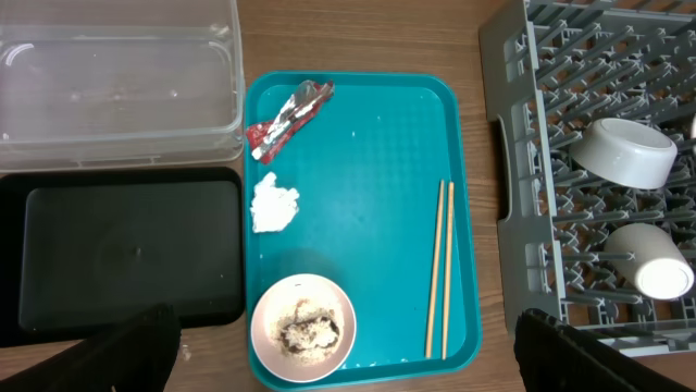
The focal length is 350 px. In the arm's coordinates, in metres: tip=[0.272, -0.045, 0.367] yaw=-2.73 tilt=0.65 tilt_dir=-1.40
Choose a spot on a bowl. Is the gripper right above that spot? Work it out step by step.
Bowl: pixel (302, 288)
Spot straight below the gripper: (298, 274)
Error right in the picture ≈ 0.007 m
Error up in the picture ≈ -0.017 m
Picture right, in the arm's axes = (cos(yaw), sin(yaw)) = (cos(-2.73), sin(-2.73)) = (-0.916, -0.400)
Picture up, in the arm's axes = (-sin(yaw), cos(yaw)) = (0.400, -0.916)
Move = error right × picture right + error up × picture up = 0.007 × (-0.916, -0.400) + (-0.017) × (0.400, -0.916) = (-0.013, 0.013) m
Target = tip + move = (0.272, -0.045) + (-0.013, 0.013) = (0.259, -0.032) m
Distance to move = √((-0.013)² + 0.013²) = 0.018 m
Lined up (within 0.02 m)? 0.018 < 0.02, so yes
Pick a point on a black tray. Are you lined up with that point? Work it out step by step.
Black tray: pixel (122, 239)
Spot straight below the gripper: (298, 274)
Error right in the picture ≈ -0.214 m
Error up in the picture ≈ 0.039 m
Picture right, in the arm's axes = (cos(yaw), sin(yaw)) = (cos(-2.73), sin(-2.73)) = (-0.916, -0.400)
Picture up, in the arm's axes = (-sin(yaw), cos(yaw)) = (0.400, -0.916)
Move = error right × picture right + error up × picture up = -0.214 × (-0.916, -0.400) + 0.039 × (0.400, -0.916) = (0.212, 0.050) m
Target = tip + move = (0.272, -0.045) + (0.212, 0.050) = (0.484, 0.005) m
Distance to move = √(0.212² + 0.050²) = 0.218 m
Lined up (within 0.02 m)? 0.218 ≥ 0.02, so no
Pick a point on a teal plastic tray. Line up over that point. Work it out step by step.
Teal plastic tray: pixel (365, 161)
Spot straight below the gripper: (298, 274)
Error right in the picture ≈ 0.091 m
Error up in the picture ≈ 0.152 m
Picture right, in the arm's axes = (cos(yaw), sin(yaw)) = (cos(-2.73), sin(-2.73)) = (-0.916, -0.400)
Picture up, in the arm's axes = (-sin(yaw), cos(yaw)) = (0.400, -0.916)
Move = error right × picture right + error up × picture up = 0.091 × (-0.916, -0.400) + 0.152 × (0.400, -0.916) = (-0.023, -0.176) m
Target = tip + move = (0.272, -0.045) + (-0.023, -0.176) = (0.249, -0.221) m
Distance to move = √((-0.023)² + (-0.176)²) = 0.177 m
Lined up before the move (within 0.02 m)? 0.177 ≥ 0.02, so no
